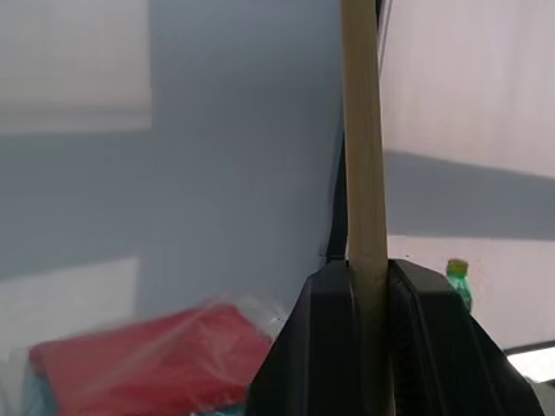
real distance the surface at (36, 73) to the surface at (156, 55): 15.6 centimeters
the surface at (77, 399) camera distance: 41.3 centimeters
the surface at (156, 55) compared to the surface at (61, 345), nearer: the surface at (61, 345)
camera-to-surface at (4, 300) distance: 69.9 centimeters
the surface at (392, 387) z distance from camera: 8.8 centimeters
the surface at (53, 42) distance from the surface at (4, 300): 33.6 centimeters
